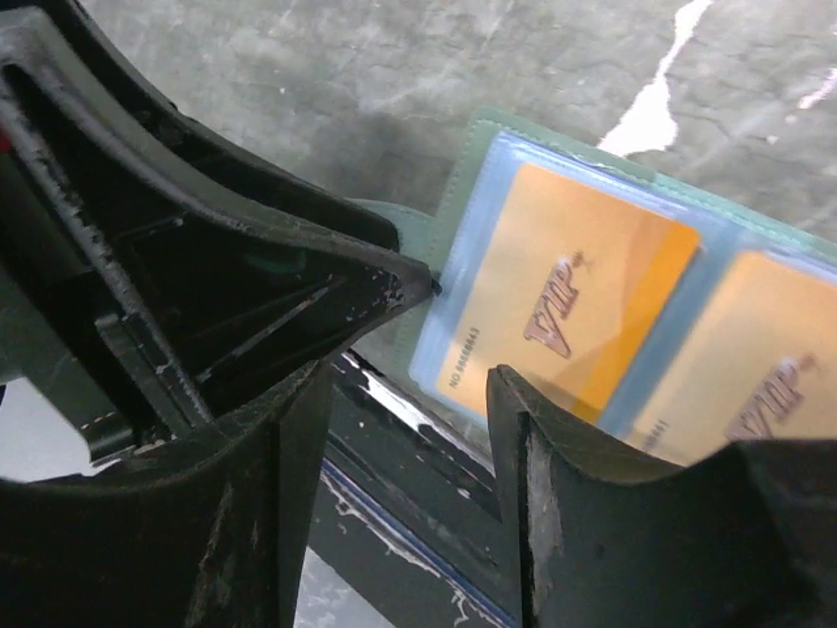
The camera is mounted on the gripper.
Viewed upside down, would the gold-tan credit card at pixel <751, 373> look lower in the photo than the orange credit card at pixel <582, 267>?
no
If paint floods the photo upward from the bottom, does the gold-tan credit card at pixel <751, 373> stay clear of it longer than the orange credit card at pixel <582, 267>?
no
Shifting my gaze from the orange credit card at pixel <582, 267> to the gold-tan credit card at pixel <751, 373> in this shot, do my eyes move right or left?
right
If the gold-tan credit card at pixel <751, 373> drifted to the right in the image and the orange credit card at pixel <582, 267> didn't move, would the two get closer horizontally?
no
